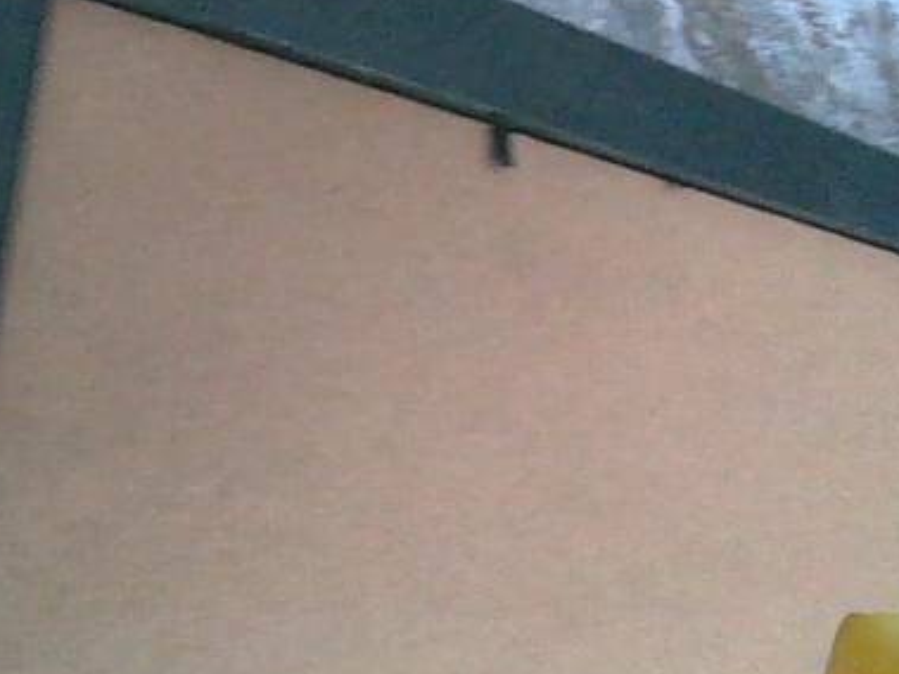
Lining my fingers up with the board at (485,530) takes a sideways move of 2.1 cm to the right.
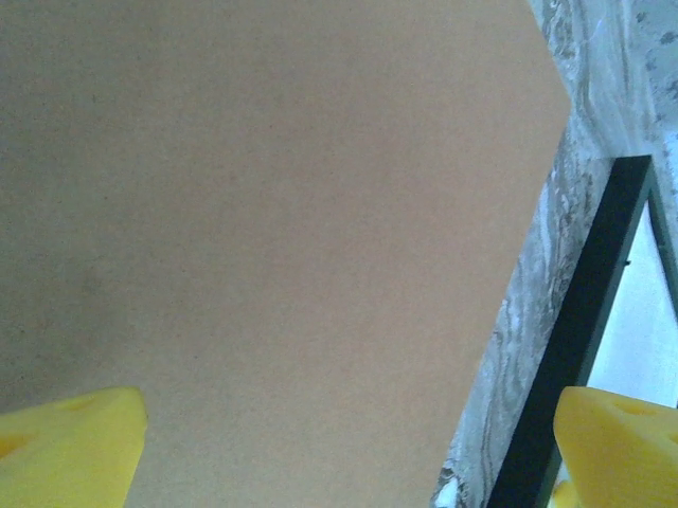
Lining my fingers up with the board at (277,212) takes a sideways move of 2.4 cm to the left.
